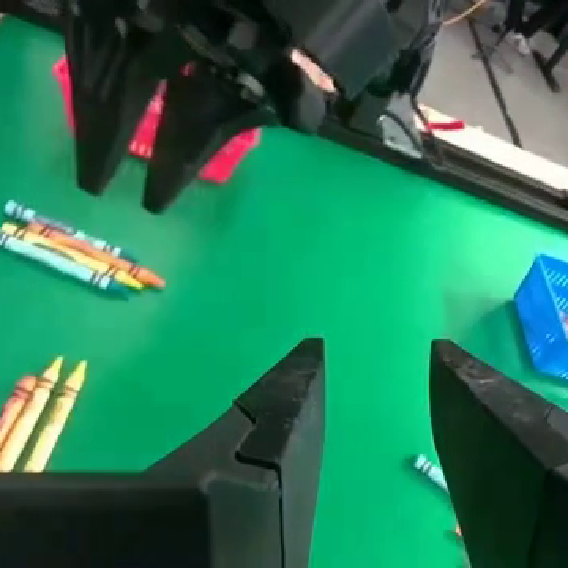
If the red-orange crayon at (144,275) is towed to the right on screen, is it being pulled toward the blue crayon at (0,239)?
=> no
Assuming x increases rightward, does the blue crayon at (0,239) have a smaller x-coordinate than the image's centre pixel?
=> yes
